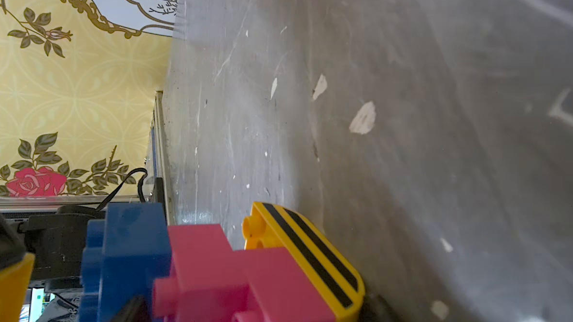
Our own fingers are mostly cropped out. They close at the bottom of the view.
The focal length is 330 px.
What is the current distance between the fingertips and the separate yellow lego brick at pixel x=274, y=225? [centimeters] -> Around 2.4 cm, I'd say.
